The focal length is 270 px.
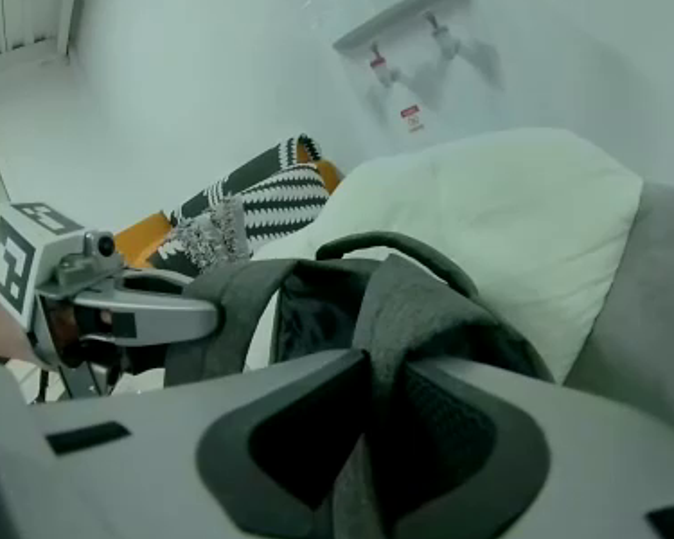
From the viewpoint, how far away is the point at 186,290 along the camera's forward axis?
0.218 meters

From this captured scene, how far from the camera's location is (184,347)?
0.655ft

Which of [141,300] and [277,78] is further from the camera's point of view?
[277,78]

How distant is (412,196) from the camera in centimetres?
34.1

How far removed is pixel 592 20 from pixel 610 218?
0.555 m

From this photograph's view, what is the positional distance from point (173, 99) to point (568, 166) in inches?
65.58

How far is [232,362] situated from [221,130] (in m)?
1.242

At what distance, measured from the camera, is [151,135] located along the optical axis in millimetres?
1476

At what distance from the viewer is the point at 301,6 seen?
1.918 feet

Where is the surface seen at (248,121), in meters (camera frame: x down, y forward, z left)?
(-0.590, 0.992, 0.382)

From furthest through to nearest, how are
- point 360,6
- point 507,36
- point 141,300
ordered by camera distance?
point 360,6
point 507,36
point 141,300

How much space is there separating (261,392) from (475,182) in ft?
1.012

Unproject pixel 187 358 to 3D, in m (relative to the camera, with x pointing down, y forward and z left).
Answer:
(0.070, 0.200, 0.114)

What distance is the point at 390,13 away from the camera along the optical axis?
28.7cm

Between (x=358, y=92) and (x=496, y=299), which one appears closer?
(x=496, y=299)

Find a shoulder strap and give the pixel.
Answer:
[407, 306]

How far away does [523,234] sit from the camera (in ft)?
0.811

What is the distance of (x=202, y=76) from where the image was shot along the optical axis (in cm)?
96.8
